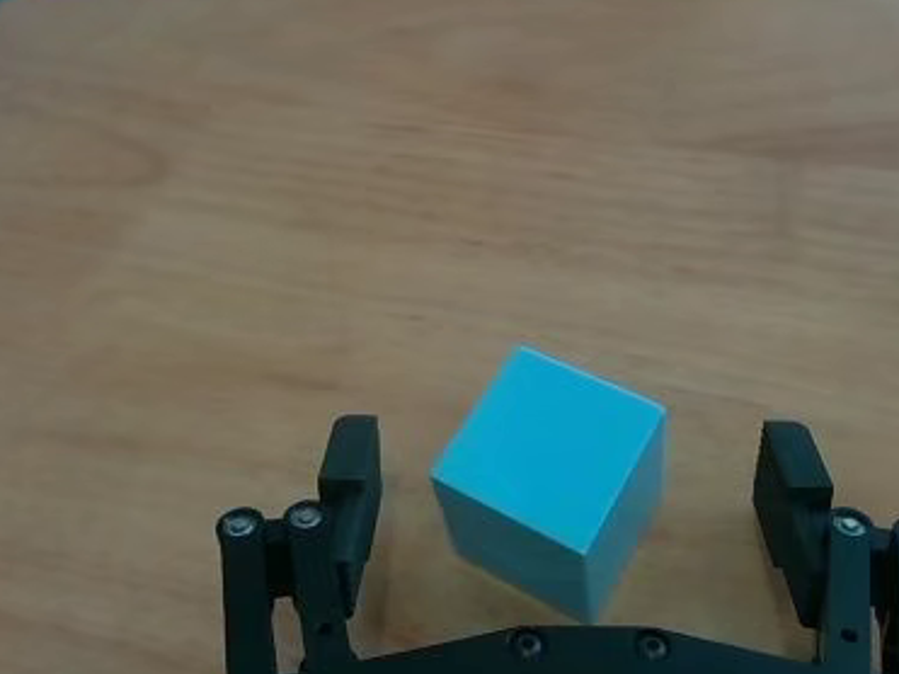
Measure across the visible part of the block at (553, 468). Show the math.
Real size ~ 4.1 cm
Opposite edges: (497, 578), (600, 379)
Size in pixels = sqrt((600 - 497)**2 + (578 - 379)**2) = 224 px
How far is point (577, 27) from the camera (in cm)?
29.7
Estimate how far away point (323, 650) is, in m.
0.122
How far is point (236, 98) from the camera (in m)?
0.289
